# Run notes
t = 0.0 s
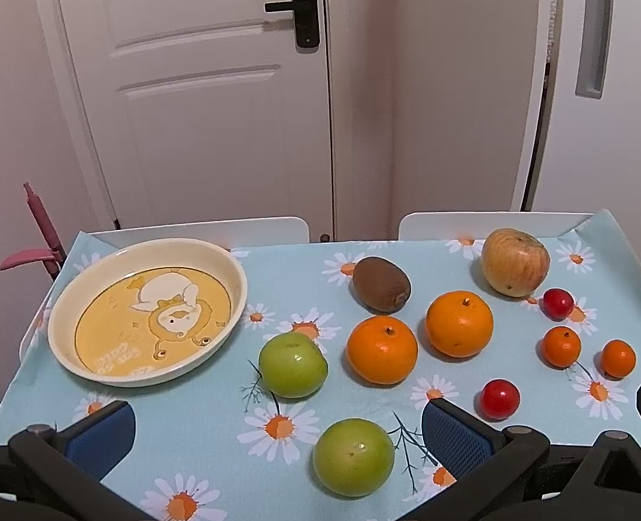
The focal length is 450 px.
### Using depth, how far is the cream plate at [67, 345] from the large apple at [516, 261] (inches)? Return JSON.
{"result_in": 17}

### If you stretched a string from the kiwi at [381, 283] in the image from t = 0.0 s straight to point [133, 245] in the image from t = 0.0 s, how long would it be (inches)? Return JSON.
{"result_in": 11}

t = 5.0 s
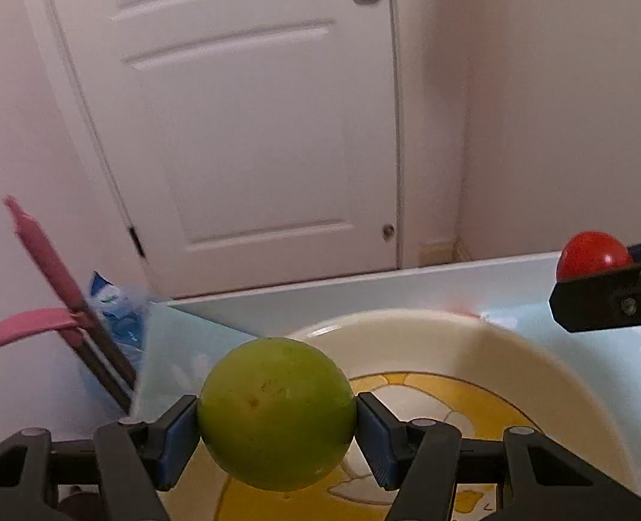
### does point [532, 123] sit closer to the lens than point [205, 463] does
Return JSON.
{"result": false}

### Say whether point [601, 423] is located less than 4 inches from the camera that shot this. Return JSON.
{"result": false}

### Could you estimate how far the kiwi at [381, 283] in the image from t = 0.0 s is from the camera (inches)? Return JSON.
{"result_in": 16}

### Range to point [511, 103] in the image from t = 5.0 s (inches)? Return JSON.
{"result_in": 33}

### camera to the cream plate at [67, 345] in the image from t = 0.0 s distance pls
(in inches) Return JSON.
{"result_in": 14}

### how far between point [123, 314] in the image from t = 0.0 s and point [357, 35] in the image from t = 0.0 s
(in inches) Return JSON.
{"result_in": 41}

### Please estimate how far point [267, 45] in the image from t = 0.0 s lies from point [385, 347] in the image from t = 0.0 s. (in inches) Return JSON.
{"result_in": 42}

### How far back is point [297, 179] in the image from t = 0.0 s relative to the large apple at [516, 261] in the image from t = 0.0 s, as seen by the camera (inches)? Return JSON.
{"result_in": 40}

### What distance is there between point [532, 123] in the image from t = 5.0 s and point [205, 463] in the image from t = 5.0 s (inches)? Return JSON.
{"result_in": 33}

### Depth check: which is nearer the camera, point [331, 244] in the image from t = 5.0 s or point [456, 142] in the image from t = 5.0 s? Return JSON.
{"result": "point [456, 142] in the image from t = 5.0 s"}

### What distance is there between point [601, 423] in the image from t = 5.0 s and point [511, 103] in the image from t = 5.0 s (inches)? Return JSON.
{"result_in": 33}

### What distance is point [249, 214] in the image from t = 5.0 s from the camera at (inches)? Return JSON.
{"result_in": 48}

